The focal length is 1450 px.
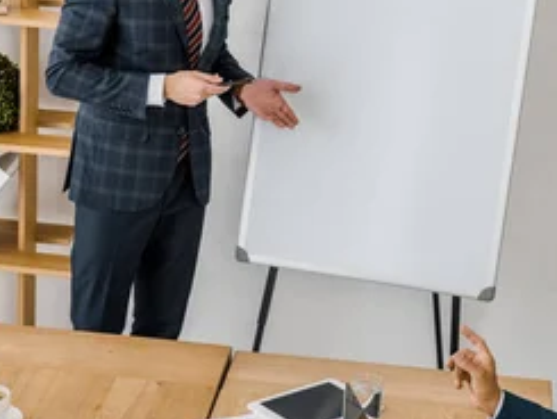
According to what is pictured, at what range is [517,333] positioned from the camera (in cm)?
460

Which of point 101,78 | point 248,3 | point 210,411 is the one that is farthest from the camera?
point 248,3

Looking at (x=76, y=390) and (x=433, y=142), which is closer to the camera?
(x=76, y=390)

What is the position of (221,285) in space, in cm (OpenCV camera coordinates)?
(-18, 25, 467)

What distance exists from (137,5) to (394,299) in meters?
1.47

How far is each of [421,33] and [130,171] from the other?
899 mm

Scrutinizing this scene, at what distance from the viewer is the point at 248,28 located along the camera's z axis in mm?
4384

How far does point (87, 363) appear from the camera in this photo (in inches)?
125

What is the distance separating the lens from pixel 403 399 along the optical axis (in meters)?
3.11

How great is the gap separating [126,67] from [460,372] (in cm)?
124

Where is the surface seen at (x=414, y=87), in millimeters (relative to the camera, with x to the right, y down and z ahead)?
(375, -335, 4048)

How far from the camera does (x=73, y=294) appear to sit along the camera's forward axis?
13.0ft

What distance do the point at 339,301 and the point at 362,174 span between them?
69 cm

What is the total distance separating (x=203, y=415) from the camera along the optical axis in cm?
297

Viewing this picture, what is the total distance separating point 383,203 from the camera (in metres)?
4.12

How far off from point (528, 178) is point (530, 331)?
0.50 metres

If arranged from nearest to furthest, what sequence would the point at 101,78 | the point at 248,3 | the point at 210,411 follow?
1. the point at 210,411
2. the point at 101,78
3. the point at 248,3

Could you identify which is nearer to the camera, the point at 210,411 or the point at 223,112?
the point at 210,411

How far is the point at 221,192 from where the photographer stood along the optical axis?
456cm

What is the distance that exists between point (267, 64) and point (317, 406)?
1.35 metres

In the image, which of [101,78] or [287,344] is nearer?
[101,78]

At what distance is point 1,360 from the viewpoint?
315cm

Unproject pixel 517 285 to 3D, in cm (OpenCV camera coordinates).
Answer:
(74, 24, 455)
